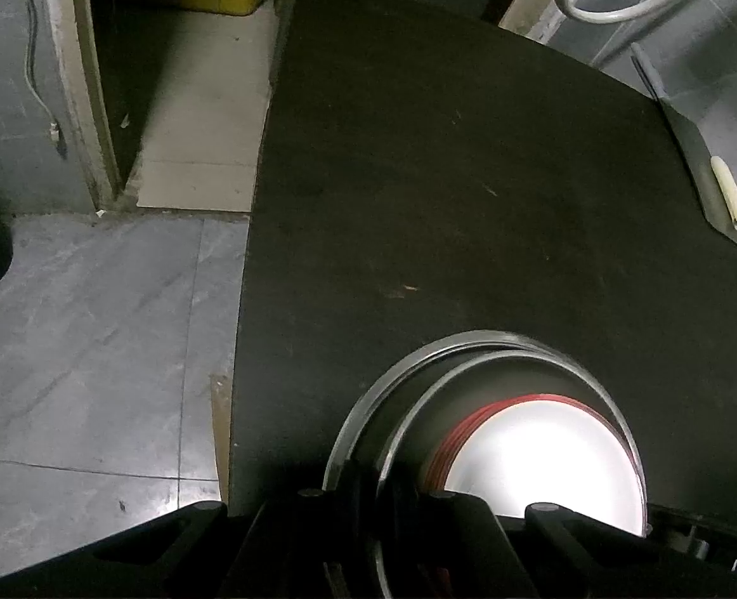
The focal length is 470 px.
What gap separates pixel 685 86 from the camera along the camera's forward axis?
0.474 meters

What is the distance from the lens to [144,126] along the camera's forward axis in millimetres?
1110

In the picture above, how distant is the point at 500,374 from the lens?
160 mm

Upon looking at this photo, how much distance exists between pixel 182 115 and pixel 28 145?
0.481m

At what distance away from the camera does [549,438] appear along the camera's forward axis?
152 millimetres

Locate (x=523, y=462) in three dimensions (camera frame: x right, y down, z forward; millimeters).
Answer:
(53, 54, 148)

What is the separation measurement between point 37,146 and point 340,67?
811 millimetres

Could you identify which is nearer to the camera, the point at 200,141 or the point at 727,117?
the point at 727,117

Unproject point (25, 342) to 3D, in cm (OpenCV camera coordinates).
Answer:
(-74.3, 6.7, 83.0)

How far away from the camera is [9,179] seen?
0.814 metres

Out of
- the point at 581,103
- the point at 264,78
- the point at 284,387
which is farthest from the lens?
the point at 264,78

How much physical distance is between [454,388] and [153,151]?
1175 mm

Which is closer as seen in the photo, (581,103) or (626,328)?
(626,328)

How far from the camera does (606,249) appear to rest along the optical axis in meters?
0.305

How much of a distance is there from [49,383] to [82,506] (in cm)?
26.1

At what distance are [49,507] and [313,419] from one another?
2.841 ft

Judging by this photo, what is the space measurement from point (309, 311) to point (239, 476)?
0.083 metres

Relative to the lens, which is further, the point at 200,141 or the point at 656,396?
the point at 200,141

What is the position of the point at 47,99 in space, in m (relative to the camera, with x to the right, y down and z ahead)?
(-0.582, -0.386, 0.667)

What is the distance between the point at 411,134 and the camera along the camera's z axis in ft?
0.959

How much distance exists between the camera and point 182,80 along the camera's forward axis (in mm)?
1207

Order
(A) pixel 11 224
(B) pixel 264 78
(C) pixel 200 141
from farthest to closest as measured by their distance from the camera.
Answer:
1. (B) pixel 264 78
2. (C) pixel 200 141
3. (A) pixel 11 224

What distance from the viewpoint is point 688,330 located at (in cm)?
30.2
